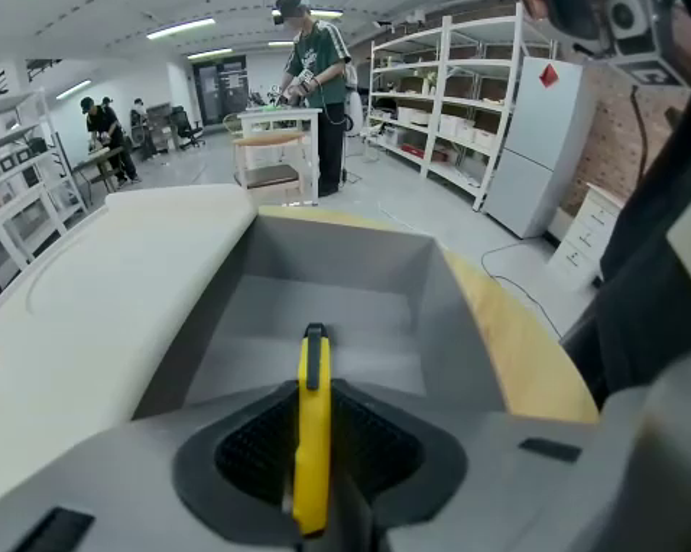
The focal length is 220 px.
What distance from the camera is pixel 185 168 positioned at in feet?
9.10

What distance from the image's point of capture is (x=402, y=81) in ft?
10.22

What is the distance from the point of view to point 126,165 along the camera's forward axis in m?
2.23

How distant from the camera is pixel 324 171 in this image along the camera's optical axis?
6.743 feet

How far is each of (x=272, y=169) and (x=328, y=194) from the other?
2.971 ft

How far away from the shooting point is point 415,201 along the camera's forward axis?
2.27 m

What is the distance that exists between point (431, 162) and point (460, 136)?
631 millimetres

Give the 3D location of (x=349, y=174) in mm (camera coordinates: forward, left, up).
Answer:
(2733, -74, 1337)

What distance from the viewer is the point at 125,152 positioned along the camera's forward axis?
2080 mm

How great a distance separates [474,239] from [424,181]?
4.319 feet

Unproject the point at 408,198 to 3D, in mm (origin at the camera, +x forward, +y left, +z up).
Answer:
(2307, -695, 832)

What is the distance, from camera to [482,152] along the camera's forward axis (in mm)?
1987

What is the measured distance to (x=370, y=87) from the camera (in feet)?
11.34

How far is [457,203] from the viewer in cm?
236.6

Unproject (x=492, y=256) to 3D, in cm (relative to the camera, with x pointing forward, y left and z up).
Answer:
(168.7, -121.6, 15.8)
